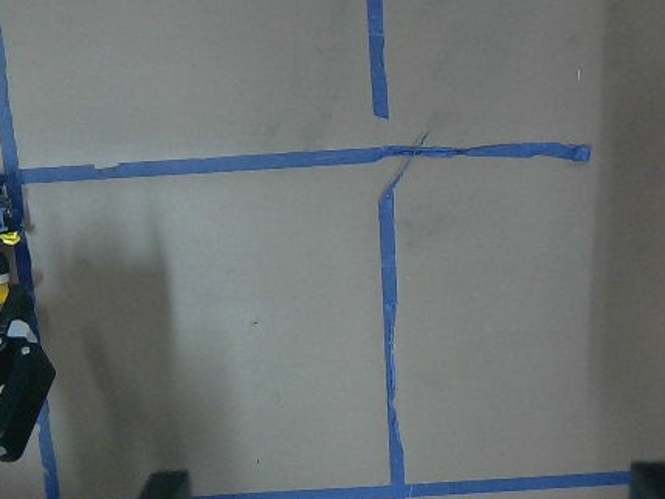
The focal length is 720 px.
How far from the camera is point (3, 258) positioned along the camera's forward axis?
18.37 inches

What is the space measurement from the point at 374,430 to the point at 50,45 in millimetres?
332

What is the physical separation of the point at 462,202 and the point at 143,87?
21.9cm

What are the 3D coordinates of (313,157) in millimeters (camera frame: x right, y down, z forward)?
(-12, -60, 468)

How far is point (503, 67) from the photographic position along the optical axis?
17.87 inches

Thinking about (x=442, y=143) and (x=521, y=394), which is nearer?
(x=442, y=143)

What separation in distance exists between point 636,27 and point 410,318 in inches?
9.35

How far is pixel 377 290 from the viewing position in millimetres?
484

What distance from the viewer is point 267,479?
511mm

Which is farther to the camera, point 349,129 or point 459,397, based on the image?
point 459,397

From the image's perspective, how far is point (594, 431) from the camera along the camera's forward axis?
49.9 cm

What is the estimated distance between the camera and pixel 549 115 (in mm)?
459

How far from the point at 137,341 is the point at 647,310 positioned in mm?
345

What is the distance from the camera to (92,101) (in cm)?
46.4

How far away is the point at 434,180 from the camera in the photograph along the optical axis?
0.469 metres

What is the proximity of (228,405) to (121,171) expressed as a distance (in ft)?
0.571

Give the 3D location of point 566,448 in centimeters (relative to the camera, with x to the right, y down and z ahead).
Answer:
(16.3, 13.8, 50.2)

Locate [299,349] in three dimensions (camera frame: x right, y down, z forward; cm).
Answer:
(-2.2, 6.8, 49.3)

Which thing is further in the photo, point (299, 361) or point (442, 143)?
point (299, 361)

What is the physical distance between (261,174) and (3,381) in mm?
194

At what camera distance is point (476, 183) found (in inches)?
18.45
